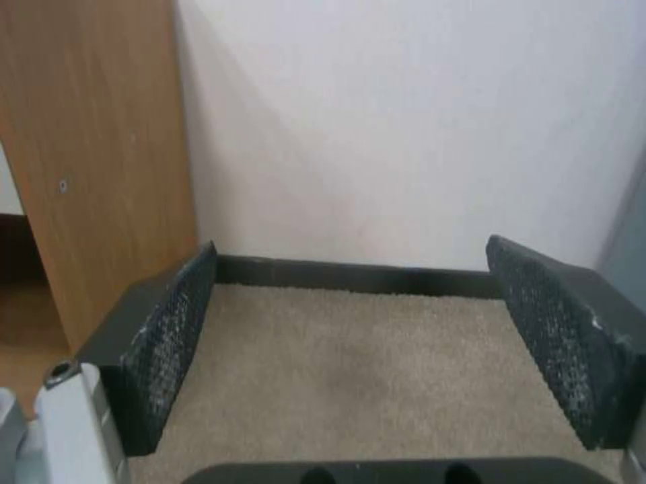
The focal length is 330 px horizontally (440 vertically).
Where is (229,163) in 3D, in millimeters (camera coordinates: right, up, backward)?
(-180, 111, -624)

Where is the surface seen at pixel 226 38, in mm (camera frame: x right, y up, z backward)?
(-163, 254, -541)

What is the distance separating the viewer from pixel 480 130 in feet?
1.982

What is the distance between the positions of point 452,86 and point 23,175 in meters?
0.592

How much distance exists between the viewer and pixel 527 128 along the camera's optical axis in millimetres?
602

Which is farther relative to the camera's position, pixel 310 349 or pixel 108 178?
pixel 310 349

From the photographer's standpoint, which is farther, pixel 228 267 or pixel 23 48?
pixel 228 267

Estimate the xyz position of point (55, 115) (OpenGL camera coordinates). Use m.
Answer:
(-0.251, 0.088, -0.301)

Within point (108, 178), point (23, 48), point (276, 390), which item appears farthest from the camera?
point (276, 390)

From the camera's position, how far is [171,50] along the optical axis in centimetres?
52.2

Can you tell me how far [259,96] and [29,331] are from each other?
1.507 ft

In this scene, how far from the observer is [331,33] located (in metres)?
0.540

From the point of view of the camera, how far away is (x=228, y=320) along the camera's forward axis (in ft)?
2.073

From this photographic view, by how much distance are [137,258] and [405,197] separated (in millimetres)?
478

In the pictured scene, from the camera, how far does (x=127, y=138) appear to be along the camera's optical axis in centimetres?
41.6

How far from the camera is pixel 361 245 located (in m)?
0.697

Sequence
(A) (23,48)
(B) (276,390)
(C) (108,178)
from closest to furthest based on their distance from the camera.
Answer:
(A) (23,48), (C) (108,178), (B) (276,390)

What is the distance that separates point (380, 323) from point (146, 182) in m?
0.462

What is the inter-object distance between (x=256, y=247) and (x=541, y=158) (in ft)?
1.912

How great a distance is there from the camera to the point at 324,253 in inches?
27.66

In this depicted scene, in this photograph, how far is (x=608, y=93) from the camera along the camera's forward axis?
0.576 metres

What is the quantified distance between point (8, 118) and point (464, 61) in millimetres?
600
